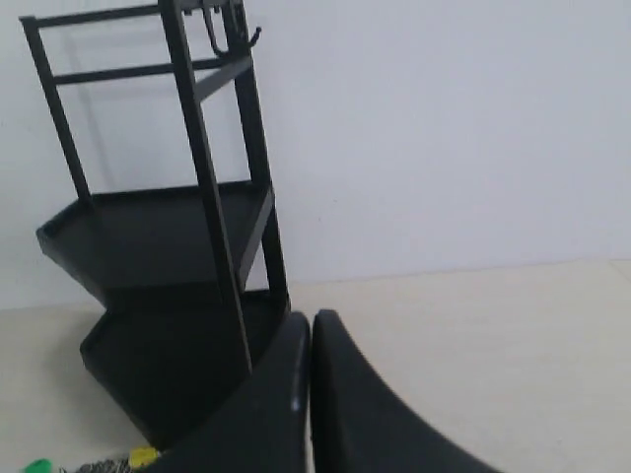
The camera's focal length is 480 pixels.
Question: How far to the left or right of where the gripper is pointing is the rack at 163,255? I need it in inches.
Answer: 5.0 left

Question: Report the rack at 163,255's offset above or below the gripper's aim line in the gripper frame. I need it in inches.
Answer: 4.2 down

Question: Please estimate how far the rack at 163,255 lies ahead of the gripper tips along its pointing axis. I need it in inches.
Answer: 11.1

